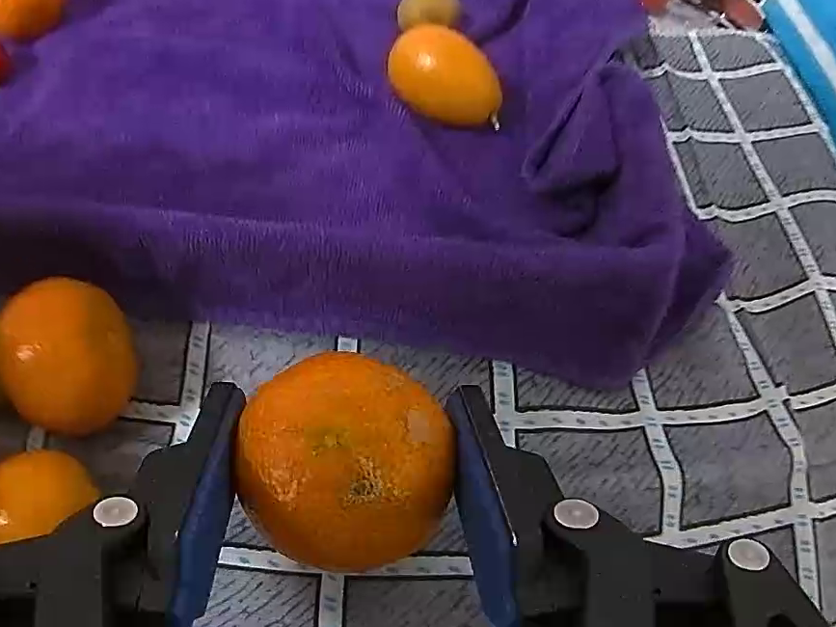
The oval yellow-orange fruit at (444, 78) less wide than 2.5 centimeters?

no

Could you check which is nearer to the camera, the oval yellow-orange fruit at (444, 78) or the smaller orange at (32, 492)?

the smaller orange

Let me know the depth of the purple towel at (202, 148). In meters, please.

0.201 meters

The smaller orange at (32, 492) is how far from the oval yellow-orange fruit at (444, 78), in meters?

0.171 meters

